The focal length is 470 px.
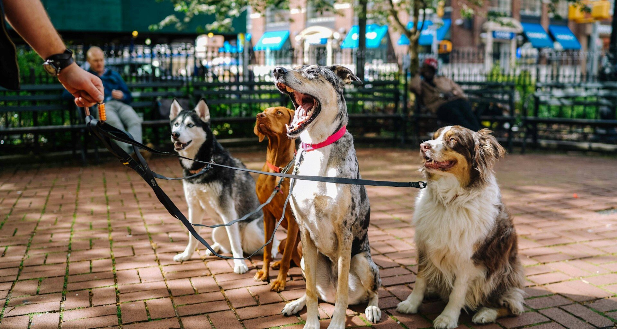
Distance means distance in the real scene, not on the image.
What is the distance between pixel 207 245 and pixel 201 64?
7.88 m

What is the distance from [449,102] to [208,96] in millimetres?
4992

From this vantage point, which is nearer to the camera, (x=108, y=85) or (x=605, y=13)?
(x=108, y=85)

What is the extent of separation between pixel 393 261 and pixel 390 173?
3.97 meters

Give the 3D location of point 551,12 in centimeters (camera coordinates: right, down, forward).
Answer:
(640, -401, 1248)

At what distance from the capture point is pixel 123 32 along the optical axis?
16422mm

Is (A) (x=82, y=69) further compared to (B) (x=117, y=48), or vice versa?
(B) (x=117, y=48)

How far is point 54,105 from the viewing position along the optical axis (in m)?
8.47

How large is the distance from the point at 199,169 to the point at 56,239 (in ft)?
6.13

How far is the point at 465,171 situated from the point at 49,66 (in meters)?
2.47

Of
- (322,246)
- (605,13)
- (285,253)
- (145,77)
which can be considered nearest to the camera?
(322,246)

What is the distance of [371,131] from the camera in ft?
38.8

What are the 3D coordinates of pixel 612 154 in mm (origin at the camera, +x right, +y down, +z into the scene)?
(6681, -215, 10383)

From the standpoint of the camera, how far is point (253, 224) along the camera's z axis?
14.6 feet

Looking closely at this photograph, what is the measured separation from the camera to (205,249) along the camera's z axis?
4.74m

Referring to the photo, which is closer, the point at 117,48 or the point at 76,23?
the point at 117,48

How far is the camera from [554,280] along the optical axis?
12.9 feet

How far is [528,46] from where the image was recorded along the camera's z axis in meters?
35.3

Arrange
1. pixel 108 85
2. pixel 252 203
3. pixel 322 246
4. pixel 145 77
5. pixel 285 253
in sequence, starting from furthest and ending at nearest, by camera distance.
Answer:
1. pixel 145 77
2. pixel 108 85
3. pixel 252 203
4. pixel 285 253
5. pixel 322 246

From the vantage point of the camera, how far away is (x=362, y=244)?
3.25m

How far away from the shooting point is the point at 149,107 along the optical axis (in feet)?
31.8

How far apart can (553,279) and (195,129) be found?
3335mm

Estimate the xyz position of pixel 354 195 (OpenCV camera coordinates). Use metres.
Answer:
(0.29, 0.20, 3.02)
